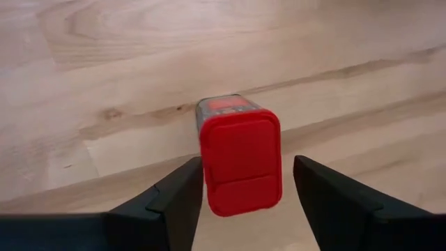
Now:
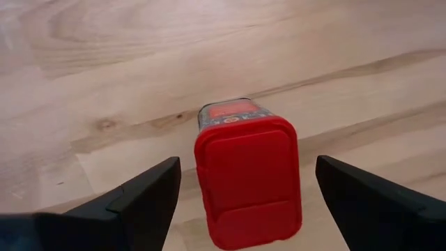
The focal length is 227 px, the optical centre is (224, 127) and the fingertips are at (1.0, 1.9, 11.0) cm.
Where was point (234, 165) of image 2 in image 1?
[231, 147]
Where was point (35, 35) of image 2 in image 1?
[52, 31]
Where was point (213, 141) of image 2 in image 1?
[216, 128]
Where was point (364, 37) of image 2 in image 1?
[337, 46]
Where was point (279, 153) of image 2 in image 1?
[266, 137]
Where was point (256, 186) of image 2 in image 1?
[247, 164]
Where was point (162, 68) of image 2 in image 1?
[164, 66]
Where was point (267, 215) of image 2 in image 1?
[254, 187]
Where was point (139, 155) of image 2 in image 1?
[141, 142]
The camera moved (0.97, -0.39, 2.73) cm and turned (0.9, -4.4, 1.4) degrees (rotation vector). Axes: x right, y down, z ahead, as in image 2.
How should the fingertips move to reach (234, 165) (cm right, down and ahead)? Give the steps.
In image 1: (231, 147)
Lens distortion: small
Without the rotation = (231, 147) rotated by (-0.9, 4.4, -1.4) degrees = (249, 150)
Disparity in x = 249 - 234 = 15 px
Pixels from centre = 249 - 224 = 25 px
Depth = (focal length * move right - pixels from centre * move ahead) / disparity = (227 * 0.97 - 25 * 2.73) / 15 = (220.19 - 68.25) / 15 = 151.94 / 15 = 10.1 cm
Right of the camera = (x - centre x) * depth / focal length = (234 - 224) * 10.1 / 227 = 0.4 cm
Down from the camera = (y - centre y) * depth / focal length = (165 - 127) * 10.1 / 227 = 1.7 cm
From the fingertips = (right, down, depth) - fingertips = (0.4, 1.7, 10.1) - (1.0, 1.9, 11.0) = (-0.6, -0.2, -0.9) cm
Between the fingers? yes
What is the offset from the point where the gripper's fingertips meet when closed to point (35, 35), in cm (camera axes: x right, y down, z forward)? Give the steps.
In image 1: (52, 31)
Lens distortion: small
Without the rotation = (52, 31) rotated by (-0.9, 4.4, -1.4) degrees = (77, 44)
Disparity in x = 77 - 35 = 42 px
Pixels from centre = 77 - 224 = -147 px
Depth = (focal length * move right - pixels from centre * move ahead) / disparity = (227 * 0.97 - (-147) * 2.73) / 42 = (220.19 - (-401.31)) / 42 = 621.5 / 42 = 14.8 cm
Right of the camera ~ -12.5 cm
Down from the camera ~ -6.1 cm
From the fingertips = (right, down, depth) - fingertips = (-12.5, -6.1, 14.8) - (1.0, 1.9, 11.0) = (-13.5, -8.0, 3.8) cm
Between the fingers? no
